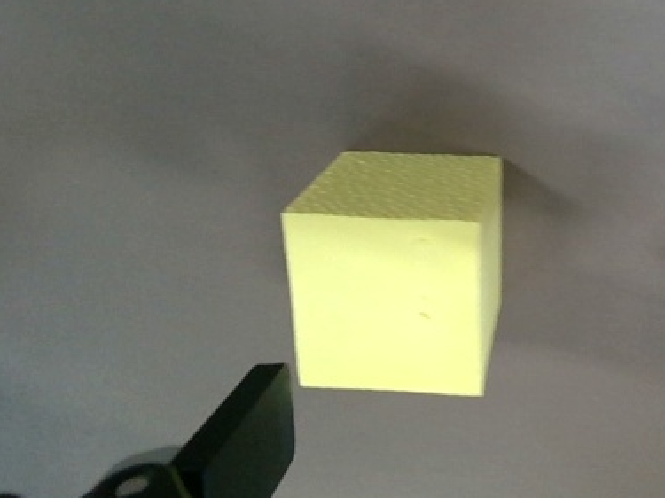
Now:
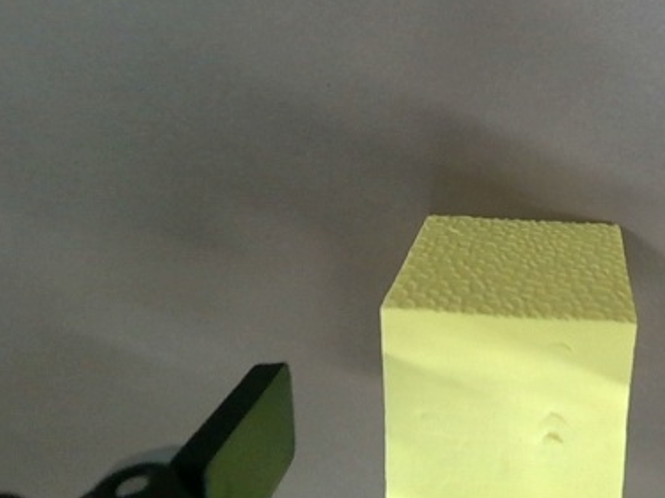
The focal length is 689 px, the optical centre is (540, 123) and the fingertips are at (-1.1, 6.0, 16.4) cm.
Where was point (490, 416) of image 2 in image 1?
[372, 298]
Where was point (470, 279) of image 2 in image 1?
[360, 194]
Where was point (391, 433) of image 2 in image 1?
[297, 314]
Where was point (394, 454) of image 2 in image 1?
[301, 331]
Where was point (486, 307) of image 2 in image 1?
[365, 212]
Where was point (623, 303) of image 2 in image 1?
[475, 209]
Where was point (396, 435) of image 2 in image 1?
[302, 315]
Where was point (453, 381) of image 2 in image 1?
[340, 270]
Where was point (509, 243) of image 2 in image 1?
[403, 170]
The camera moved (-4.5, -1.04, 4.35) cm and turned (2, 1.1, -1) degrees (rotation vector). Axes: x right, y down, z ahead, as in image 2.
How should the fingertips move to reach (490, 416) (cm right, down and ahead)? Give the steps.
Same point in image 1: (372, 298)
Lens distortion: small
Without the rotation = (372, 298) rotated by (-2, -1.1, 1) degrees = (353, 322)
Parallax in x = 353 - 490 = -137 px
Pixels from centre = 353 - 540 = -187 px
Depth = (focal length * move right - pixels from centre * move ahead) / parallax = (689 * (-4.5) - (-187) * 4.35) / (-137) = (-3100.5 - (-813.45)) / (-137) = -2287.05 / (-137) = 16.7 cm
Right of the camera = (x - centre x) * depth / focal length = (490 - 540) * 16.7 / 689 = -1.2 cm
Down from the camera = (y - centre y) * depth / focal length = (416 - 123) * 16.7 / 689 = 7.1 cm
Offset = (right, down, depth) - fingertips = (-1.2, 7.1, 16.7) - (-1.1, 6.0, 16.4) = (-0.1, 1.1, 0.3) cm
Between the fingers? maybe
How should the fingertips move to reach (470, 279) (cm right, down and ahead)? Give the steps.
Same point in image 1: (360, 194)
Lens distortion: small
Without the rotation = (360, 194) rotated by (-2, -1.1, 1) degrees = (344, 216)
Parallax in x = 344 - 470 = -126 px
Pixels from centre = 344 - 540 = -196 px
Depth = (focal length * move right - pixels from centre * move ahead) / parallax = (689 * (-4.5) - (-196) * 4.35) / (-126) = (-3100.5 - (-852.6)) / (-126) = -2247.9 / (-126) = 17.8 cm
Right of the camera = (x - centre x) * depth / focal length = (470 - 540) * 17.8 / 689 = -1.8 cm
Down from the camera = (y - centre y) * depth / focal length = (279 - 123) * 17.8 / 689 = 4.0 cm
Offset = (right, down, depth) - fingertips = (-1.8, 4.0, 17.8) - (-1.1, 6.0, 16.4) = (-0.7, -2.0, 1.4) cm
Between the fingers? no
